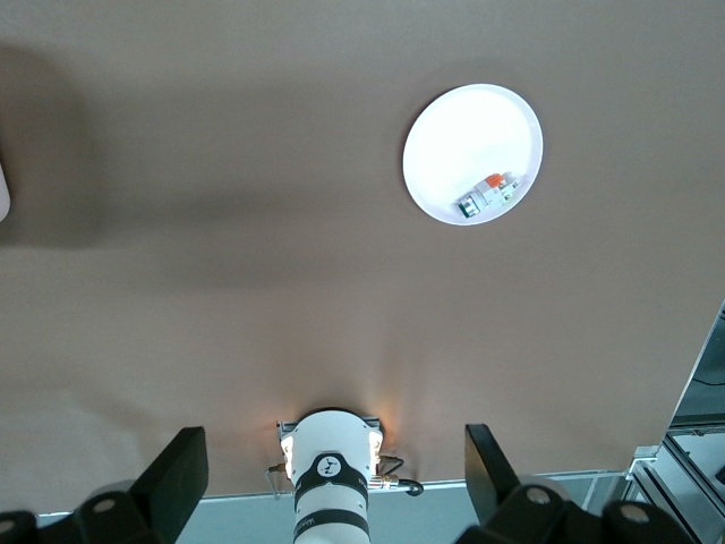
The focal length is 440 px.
- Any idea how wide the white plate near (479, 130) is in cm?
- About 18.6 cm, judging by the image.
- How far does the white plate near (479, 130) lie from the point of view of this shot in cm?
- Close to 56.8 cm.
